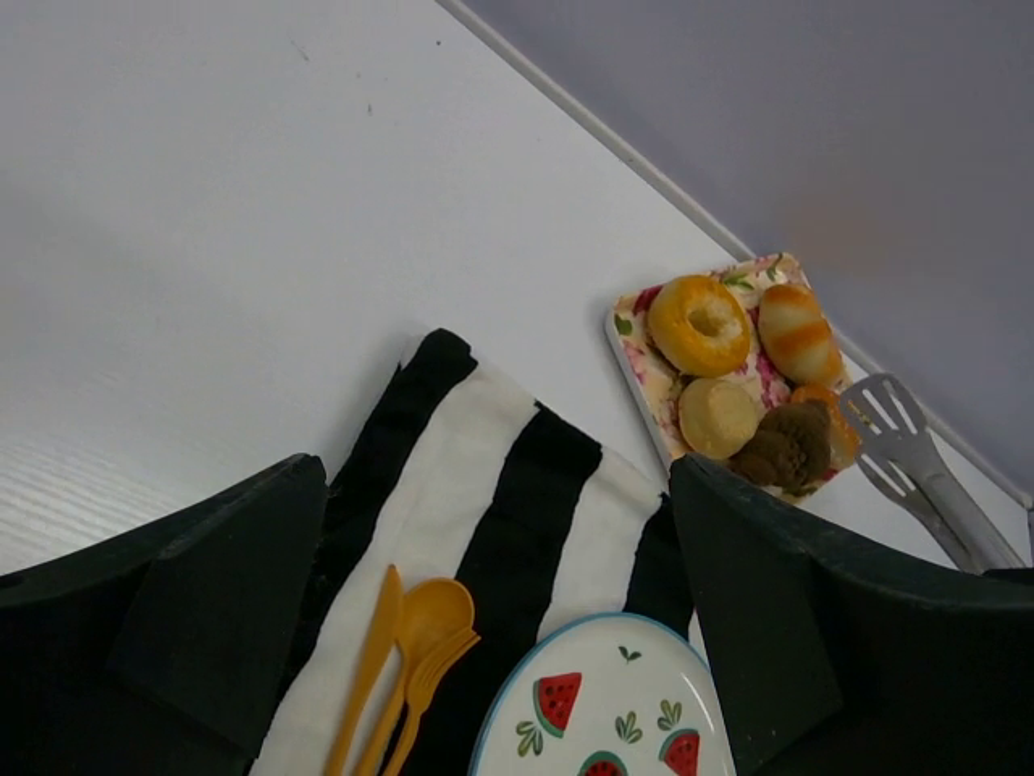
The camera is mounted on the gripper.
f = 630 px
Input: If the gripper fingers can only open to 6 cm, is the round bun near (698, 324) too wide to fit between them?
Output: Yes.
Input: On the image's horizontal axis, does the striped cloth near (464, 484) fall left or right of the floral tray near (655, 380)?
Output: left
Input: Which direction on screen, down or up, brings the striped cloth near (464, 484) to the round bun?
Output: up
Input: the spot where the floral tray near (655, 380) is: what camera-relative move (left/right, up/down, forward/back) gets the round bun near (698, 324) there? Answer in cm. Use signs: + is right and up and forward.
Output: -4.0, -4.6, -2.2
